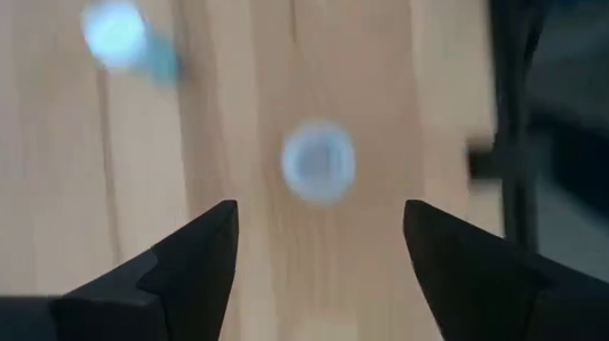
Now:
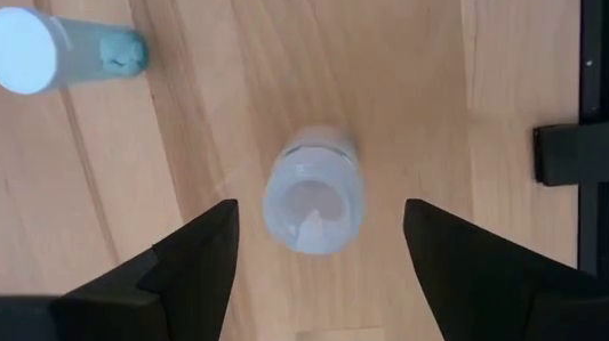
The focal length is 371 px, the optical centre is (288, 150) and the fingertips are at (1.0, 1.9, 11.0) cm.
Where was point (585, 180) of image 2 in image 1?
[505, 178]
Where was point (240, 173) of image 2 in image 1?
[244, 177]
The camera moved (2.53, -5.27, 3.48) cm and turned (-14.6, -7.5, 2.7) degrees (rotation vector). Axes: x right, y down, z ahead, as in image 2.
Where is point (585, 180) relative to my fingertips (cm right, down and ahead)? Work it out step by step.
Same point in image 1: (505, 178)
Lens distortion: small
With the camera's turn undone = (505, 178) rotated by (14.6, 7.5, -2.7) degrees = (580, 68)
Disparity in y = 68 - 180 = -112 px
Pixels from centre = 68 - 150 = -82 px
Depth = (focal length · move down - pixels from centre · move ahead) / disparity = (371 · (-5.27) - (-82) · 3.48) / (-112) = (-1955.17 - (-285.36)) / (-112) = -1669.81 / (-112) = 14.9 cm
Right of the camera ≈ 12.1 cm
Down from the camera ≈ 1.2 cm
Offset = (right, down, depth) - fingertips = (12.1, 1.2, 14.9) - (1.0, 1.9, 11.0) = (11.1, -0.7, 3.9) cm
Between the fingers? no
